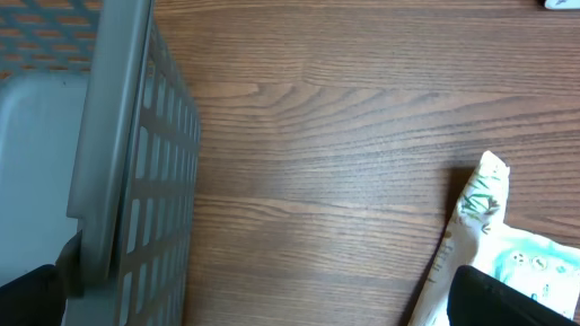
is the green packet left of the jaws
no
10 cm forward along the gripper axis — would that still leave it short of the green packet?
yes
